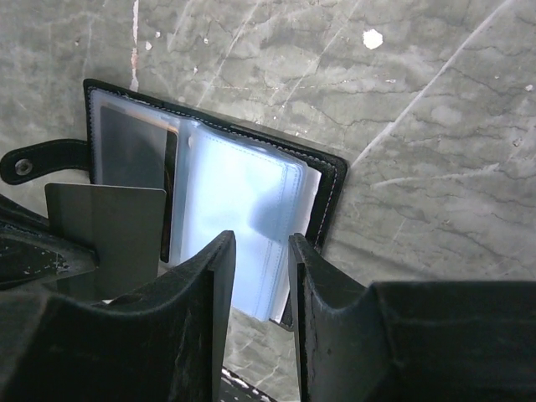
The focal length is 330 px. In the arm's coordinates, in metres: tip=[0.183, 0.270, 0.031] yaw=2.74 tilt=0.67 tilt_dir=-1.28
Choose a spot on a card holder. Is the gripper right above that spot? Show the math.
Card holder: pixel (332, 167)
Going straight down, the gripper lands at: (277, 226)
Gap right in the image ≈ 0.023 m
Gap up in the image ≈ 0.030 m
Image right, in the arm's axes = (cos(yaw), sin(yaw)) = (cos(2.74), sin(2.74)) = (-0.920, 0.391)
Image up, in the arm's axes = (-sin(yaw), cos(yaw)) = (-0.391, -0.920)
Move = gap right · image right + gap up · image up = 0.023 · (-0.920, 0.391) + 0.030 · (-0.391, -0.920) = (-0.033, -0.019) m
New position = tip + move = (0.183, 0.270) + (-0.033, -0.019) = (0.150, 0.251) m
Distance to move = √((-0.033)² + (-0.019)²) = 0.038 m
Lined up (within 0.02 m)? 0.038 ≥ 0.02, so no
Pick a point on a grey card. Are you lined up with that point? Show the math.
Grey card: pixel (118, 221)
Going straight down, the gripper lands at: (277, 226)
Gap right in the image ≈ -0.081 m
Gap up in the image ≈ -0.005 m
Image right, in the arm's axes = (cos(yaw), sin(yaw)) = (cos(2.74), sin(2.74)) = (-0.920, 0.391)
Image up, in the arm's axes = (-sin(yaw), cos(yaw)) = (-0.391, -0.920)
Move = gap right · image right + gap up · image up = -0.081 · (-0.920, 0.391) + (-0.005) · (-0.391, -0.920) = (0.076, -0.027) m
New position = tip + move = (0.183, 0.270) + (0.076, -0.027) = (0.259, 0.243) m
Distance to move = √(0.076² + (-0.027)²) = 0.081 m
Lined up (within 0.02 m)? 0.081 ≥ 0.02, so no
